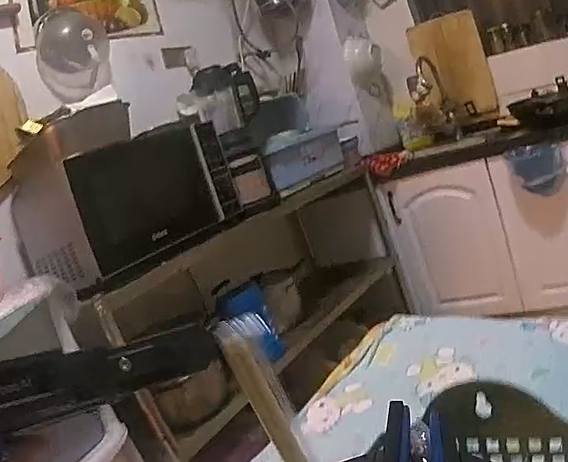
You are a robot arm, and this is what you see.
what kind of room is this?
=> A home kitchen
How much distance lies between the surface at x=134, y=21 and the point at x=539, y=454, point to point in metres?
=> Just about 1.72 m.
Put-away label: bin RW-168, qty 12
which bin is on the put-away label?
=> RW-168
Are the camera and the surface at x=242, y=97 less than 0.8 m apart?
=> No
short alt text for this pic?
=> Tilted view of a cluttered kitchen with a microwave
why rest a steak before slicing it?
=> So it keeps more of its juices
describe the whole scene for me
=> A tilted view of a cluttered kitchen, with a black-fronted microwave and other items on a shelving unit along the wall. White cabinets with a dark countertop are on the right, with a wooden board and a dark pan on top. In the foreground there's a light blue cloth with a cartoon print and part of a dark device.
